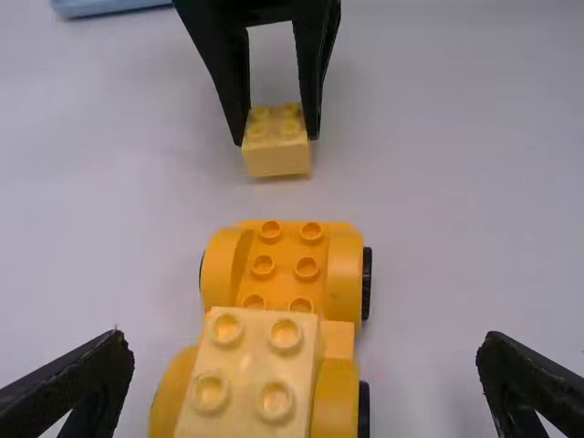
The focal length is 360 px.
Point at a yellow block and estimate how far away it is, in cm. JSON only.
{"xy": [275, 146], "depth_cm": 17.0}
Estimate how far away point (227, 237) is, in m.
0.131
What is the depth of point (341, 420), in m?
0.088
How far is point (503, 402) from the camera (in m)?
0.084
